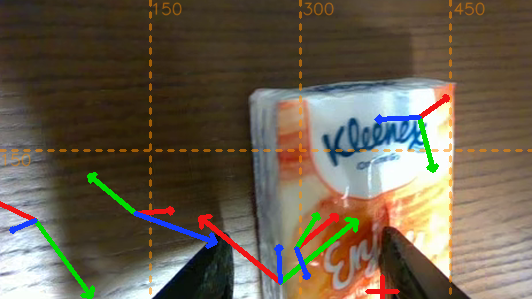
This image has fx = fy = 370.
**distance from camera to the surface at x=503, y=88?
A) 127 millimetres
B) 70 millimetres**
A

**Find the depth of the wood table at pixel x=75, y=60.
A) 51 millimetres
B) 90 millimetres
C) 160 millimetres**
B

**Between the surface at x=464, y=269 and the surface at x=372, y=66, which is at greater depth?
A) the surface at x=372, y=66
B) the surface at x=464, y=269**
B

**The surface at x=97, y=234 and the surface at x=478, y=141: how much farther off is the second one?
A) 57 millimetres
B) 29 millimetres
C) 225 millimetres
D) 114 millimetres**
B

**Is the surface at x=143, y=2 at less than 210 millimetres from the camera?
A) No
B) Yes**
B

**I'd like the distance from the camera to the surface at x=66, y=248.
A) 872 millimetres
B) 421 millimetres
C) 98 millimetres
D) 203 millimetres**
C

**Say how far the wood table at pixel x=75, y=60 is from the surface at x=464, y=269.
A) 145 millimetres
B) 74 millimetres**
A

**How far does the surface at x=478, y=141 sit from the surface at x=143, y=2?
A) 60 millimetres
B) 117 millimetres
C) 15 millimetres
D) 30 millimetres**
B

